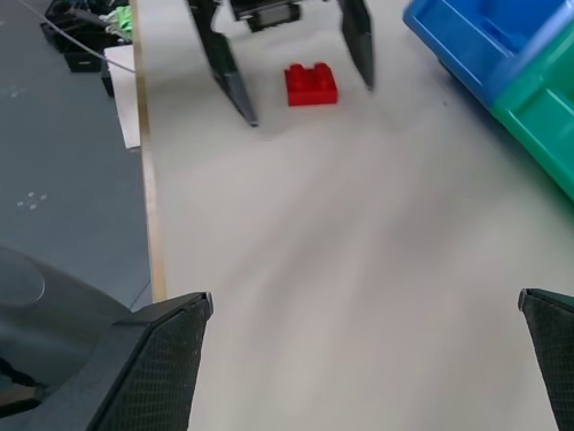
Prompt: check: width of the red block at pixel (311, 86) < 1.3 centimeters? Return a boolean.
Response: false

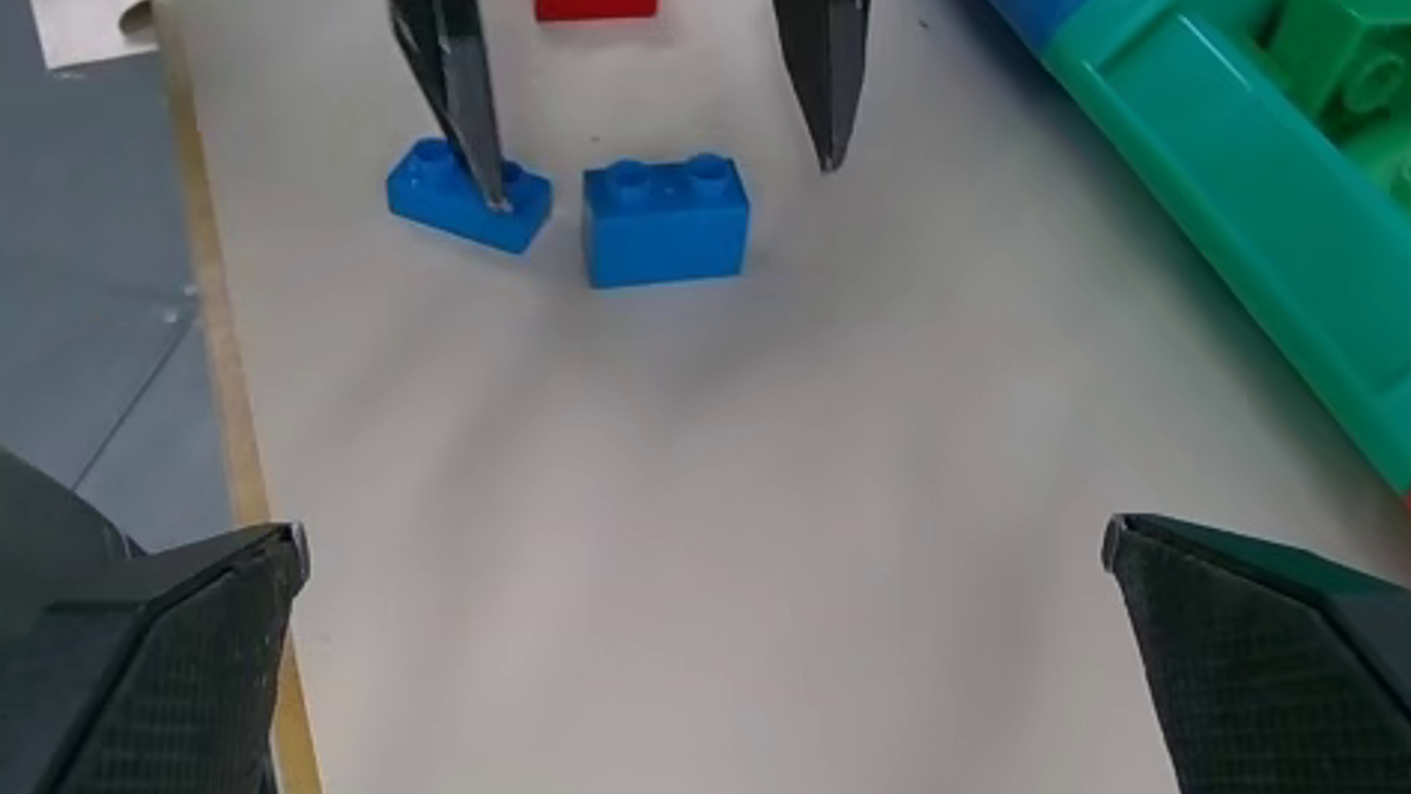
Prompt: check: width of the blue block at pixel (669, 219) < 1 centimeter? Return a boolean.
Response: false

